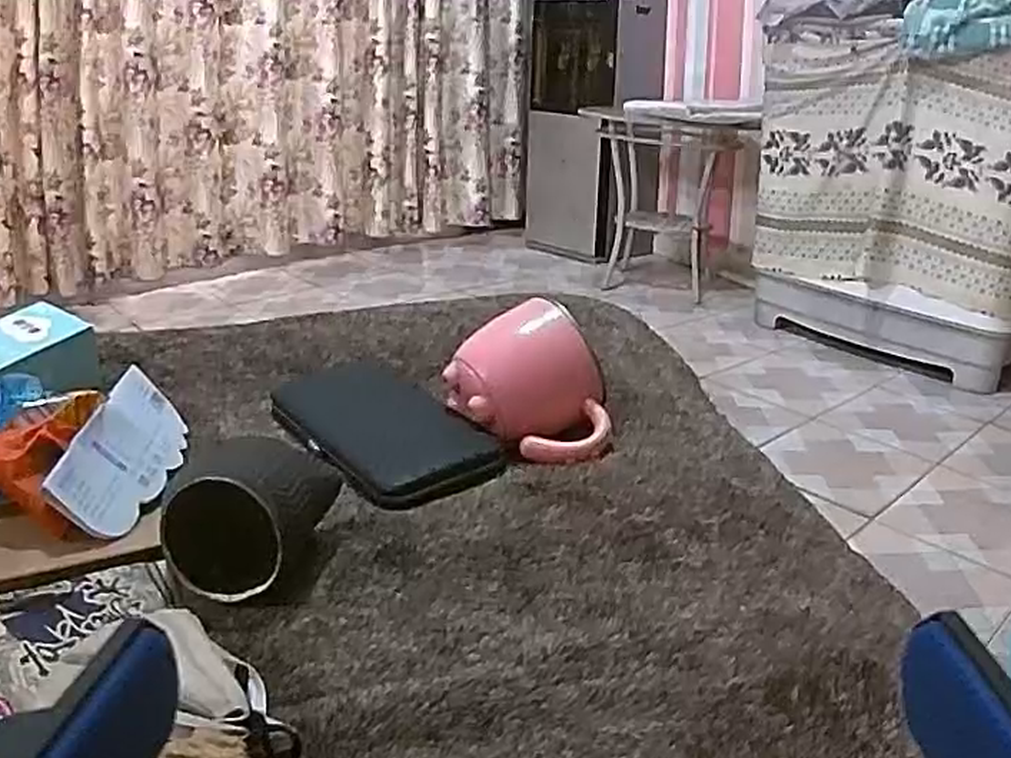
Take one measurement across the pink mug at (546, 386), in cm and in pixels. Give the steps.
Real size ≈ 7.4 cm
Opposite edges: (480, 425), (594, 359)
Apparent size = √((594 − 480)² + (425 − 359)²) = 132 px
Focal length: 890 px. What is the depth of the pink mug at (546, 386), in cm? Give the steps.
Depth = focal length × real size / apparent size = 890 × 7.4 / 132 = 49.9 cm
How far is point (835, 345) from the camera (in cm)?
227.3
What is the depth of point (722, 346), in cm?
223.4
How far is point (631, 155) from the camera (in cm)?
288.0
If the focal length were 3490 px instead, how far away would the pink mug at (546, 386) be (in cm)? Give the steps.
Depth = focal length × real size / apparent size = 3490 × 7.4 / 132 = 195.7 cm
